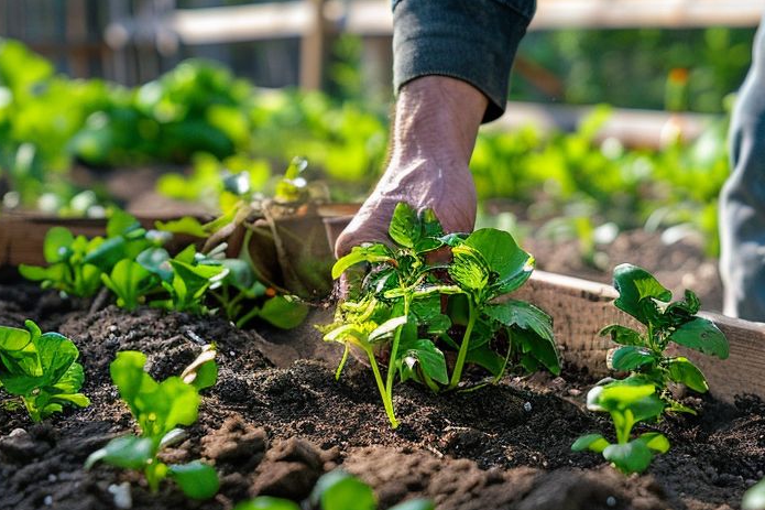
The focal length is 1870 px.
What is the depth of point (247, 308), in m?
1.350
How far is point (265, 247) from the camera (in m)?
1.319
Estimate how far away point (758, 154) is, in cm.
153.4
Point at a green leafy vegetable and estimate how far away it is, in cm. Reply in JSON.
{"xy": [160, 422], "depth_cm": 92.7}
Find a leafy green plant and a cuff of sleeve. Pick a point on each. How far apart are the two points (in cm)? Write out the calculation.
Leafy green plant: at (438, 310), depth ≈ 108.4 cm
Cuff of sleeve: at (457, 41), depth ≈ 126.1 cm
Difference across the image ≈ 18.6 cm
Depth difference = 126.1 - 108.4 = 17.7 cm
Straight-line distance = √(difference across the image² + depth difference²) = √(18.6² + 17.7²) = 25.7 cm
